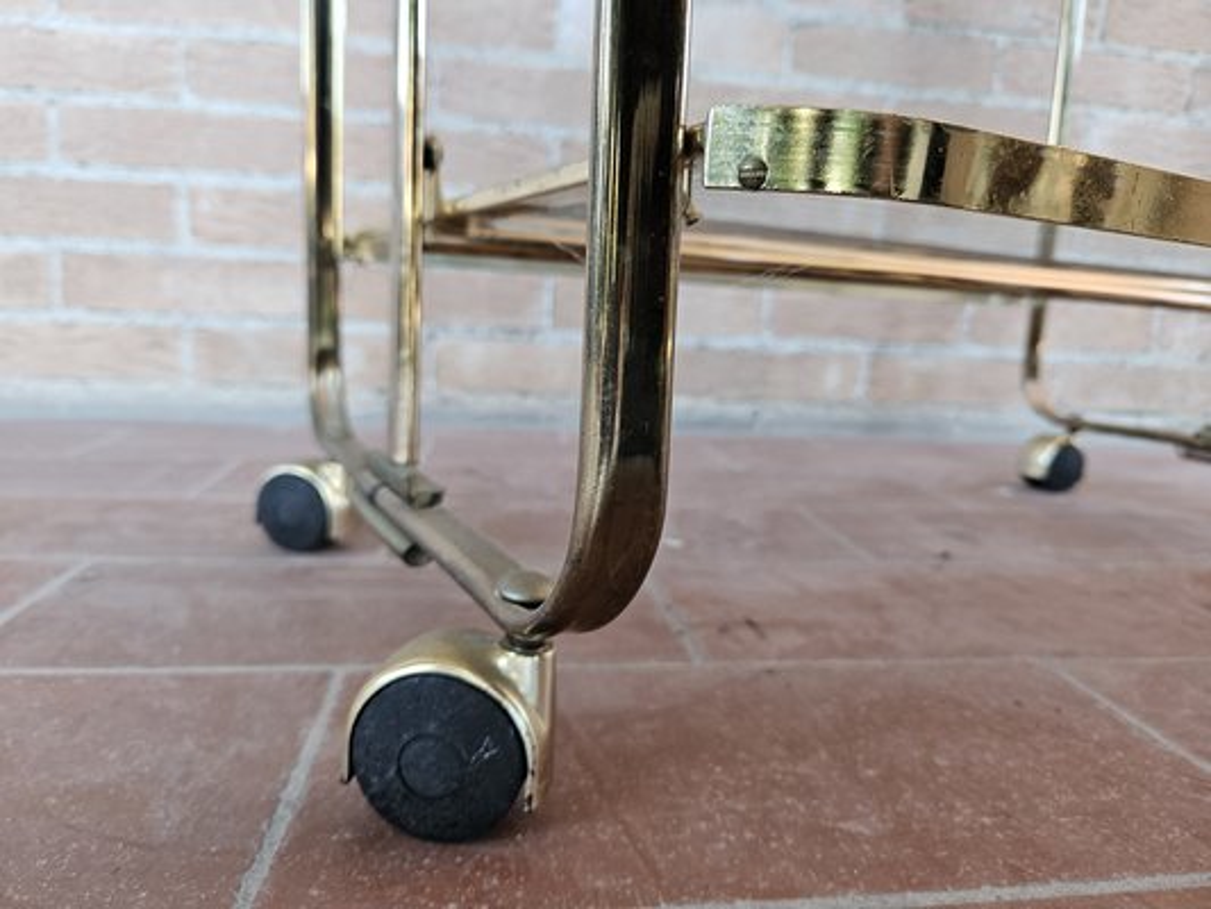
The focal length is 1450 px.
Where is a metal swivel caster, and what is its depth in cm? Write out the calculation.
Position in the image: (453, 735)
Opposite edges: (373, 805), (550, 646)
Size in pixels = sqrt((550 - 373)^2 + (805 - 646)^2) = 238 px
True size: about 5.8 cm
Depth = focal length * true size / size in pixels = 1450 * 5.8 / 238 = 35.3 cm
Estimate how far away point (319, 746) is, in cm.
40.2
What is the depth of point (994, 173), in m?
0.309
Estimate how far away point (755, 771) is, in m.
0.395
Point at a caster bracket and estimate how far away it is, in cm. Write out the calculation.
Position in the image: (487, 678)
Opposite edges: (387, 662), (553, 714)
Size in pixels = sqrt((553 - 387)^2 + (714 - 662)^2) = 174 px
True size: about 4.3 cm
Depth = focal length * true size / size in pixels = 1450 * 4.3 / 174 = 35.8 cm
